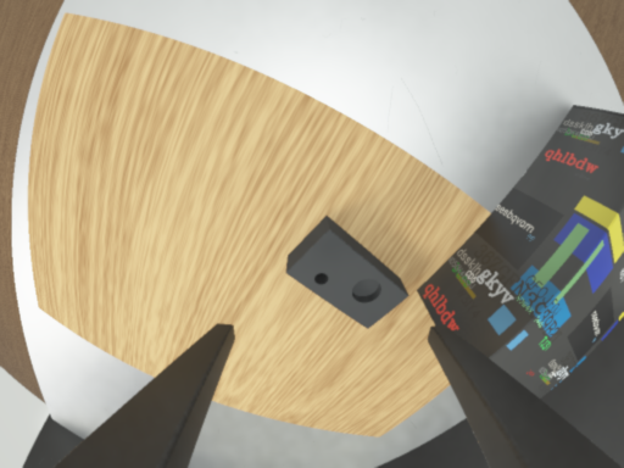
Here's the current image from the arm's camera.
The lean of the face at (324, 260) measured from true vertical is 90 deg.
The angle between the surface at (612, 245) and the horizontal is 0 deg.
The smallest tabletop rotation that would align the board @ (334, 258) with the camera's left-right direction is 42 deg.
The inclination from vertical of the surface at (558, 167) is 0 deg.
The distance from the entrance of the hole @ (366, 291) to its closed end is 0.2 inches.
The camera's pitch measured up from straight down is 25 deg.
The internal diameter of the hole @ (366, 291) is 0.6 inches.
